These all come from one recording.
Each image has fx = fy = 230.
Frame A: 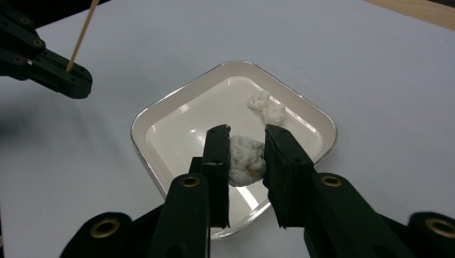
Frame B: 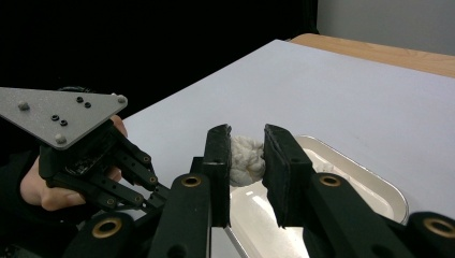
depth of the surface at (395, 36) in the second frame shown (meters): 1.246
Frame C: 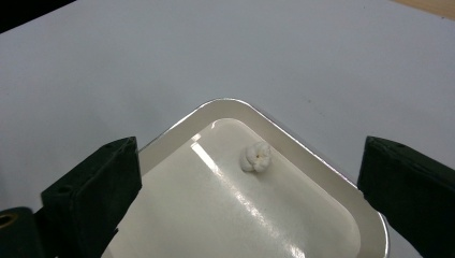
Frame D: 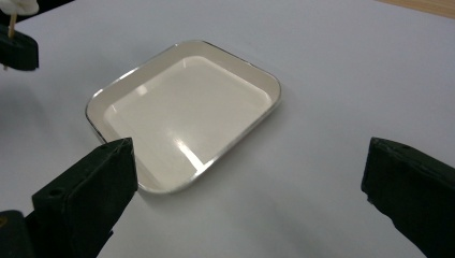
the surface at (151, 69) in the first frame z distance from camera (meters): 0.304
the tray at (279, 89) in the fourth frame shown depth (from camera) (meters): 0.205
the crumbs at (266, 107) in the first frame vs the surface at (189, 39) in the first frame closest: crumbs at (266, 107) in the first frame
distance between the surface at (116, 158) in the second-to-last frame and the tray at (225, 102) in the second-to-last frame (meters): 0.123
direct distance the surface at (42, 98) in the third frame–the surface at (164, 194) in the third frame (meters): 0.187
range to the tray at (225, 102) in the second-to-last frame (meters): 0.188
